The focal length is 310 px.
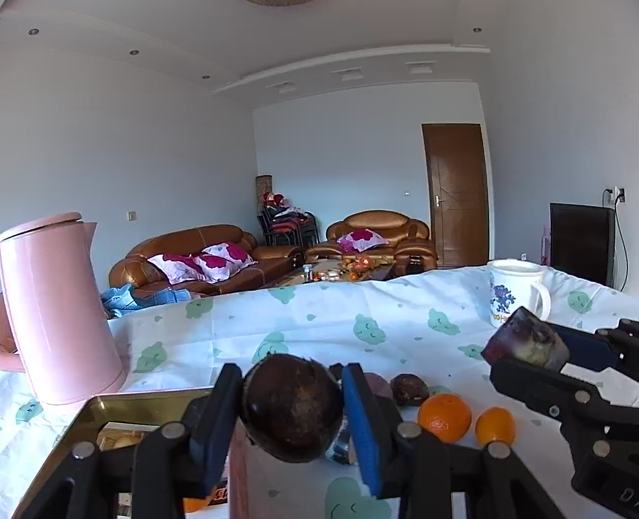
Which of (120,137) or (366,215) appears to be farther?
(366,215)

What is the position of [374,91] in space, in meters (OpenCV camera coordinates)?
(0.868, -2.538, 4.110)

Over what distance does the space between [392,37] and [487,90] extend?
1478mm

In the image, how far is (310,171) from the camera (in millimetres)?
4576

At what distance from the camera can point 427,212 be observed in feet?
13.854

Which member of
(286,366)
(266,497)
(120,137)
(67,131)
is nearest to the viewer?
(286,366)

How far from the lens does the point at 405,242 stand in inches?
142.11

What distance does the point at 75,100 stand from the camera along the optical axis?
6.028 ft

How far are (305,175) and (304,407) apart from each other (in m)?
4.716

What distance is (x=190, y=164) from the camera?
11.049ft

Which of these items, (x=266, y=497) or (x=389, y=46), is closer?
(x=266, y=497)

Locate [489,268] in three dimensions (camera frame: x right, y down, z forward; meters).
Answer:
(0.265, 0.008, 0.428)

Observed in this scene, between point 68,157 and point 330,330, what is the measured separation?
2733 mm

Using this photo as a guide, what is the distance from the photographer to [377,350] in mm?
381

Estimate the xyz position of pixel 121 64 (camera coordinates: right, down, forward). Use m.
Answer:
(-1.972, -2.144, 2.255)

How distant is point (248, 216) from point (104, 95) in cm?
276.0

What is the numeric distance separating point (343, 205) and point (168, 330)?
424.3cm

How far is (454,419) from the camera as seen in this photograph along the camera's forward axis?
20.1 cm

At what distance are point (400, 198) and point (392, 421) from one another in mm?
4435

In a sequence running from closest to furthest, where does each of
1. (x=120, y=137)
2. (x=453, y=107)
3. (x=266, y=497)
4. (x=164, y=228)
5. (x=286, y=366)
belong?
1. (x=286, y=366)
2. (x=266, y=497)
3. (x=120, y=137)
4. (x=164, y=228)
5. (x=453, y=107)

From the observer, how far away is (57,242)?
24.8 centimetres

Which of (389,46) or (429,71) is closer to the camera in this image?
(389,46)

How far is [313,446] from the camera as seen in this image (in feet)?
0.305
